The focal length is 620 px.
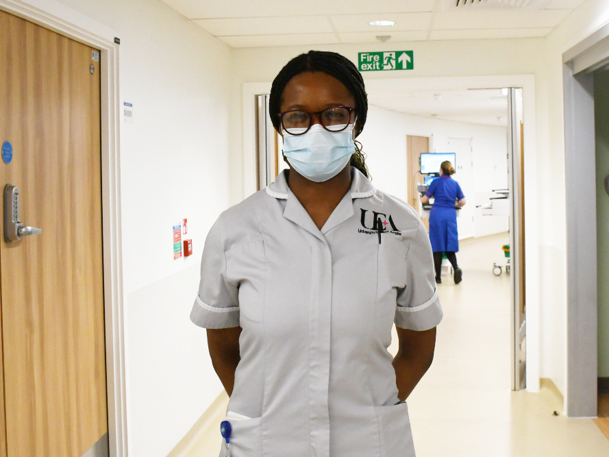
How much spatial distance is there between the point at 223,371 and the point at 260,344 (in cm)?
31

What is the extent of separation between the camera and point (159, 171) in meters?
3.14

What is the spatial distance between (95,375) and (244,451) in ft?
5.21

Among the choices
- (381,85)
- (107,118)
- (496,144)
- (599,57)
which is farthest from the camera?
(496,144)

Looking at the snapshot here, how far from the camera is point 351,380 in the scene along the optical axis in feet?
4.02

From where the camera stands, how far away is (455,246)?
7.89 meters

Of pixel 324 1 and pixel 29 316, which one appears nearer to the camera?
pixel 29 316

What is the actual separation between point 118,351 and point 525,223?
2.80 metres

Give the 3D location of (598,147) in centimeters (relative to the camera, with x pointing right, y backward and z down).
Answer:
(188, -384, -52)

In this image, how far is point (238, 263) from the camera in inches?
50.8

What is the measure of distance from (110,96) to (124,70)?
0.19 m

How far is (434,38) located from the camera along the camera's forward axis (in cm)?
411

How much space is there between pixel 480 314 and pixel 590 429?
9.42 ft

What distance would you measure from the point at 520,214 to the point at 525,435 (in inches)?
57.6

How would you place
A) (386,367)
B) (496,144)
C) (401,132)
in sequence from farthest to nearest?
(496,144) > (401,132) > (386,367)

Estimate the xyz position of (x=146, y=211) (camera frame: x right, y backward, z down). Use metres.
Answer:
(-0.76, -3.01, -0.08)

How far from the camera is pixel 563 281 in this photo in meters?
3.76

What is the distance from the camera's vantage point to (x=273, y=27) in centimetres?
374

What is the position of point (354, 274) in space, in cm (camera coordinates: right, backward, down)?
(10, -125, 9)

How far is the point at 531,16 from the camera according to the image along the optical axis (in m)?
3.50

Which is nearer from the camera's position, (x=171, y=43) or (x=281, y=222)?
(x=281, y=222)

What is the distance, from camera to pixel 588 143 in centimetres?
358

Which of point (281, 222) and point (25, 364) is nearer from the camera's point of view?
point (281, 222)
